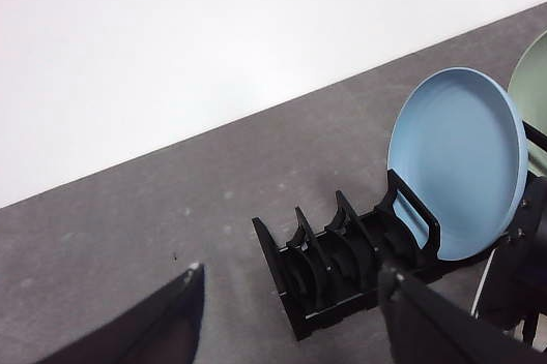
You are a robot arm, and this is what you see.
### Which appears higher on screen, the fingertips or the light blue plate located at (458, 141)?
The light blue plate located at (458, 141).

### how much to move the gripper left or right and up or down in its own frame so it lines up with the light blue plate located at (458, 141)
Right 17.9 centimeters; down 6.4 centimeters.

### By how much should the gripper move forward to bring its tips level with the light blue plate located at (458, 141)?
39.0 centimeters.

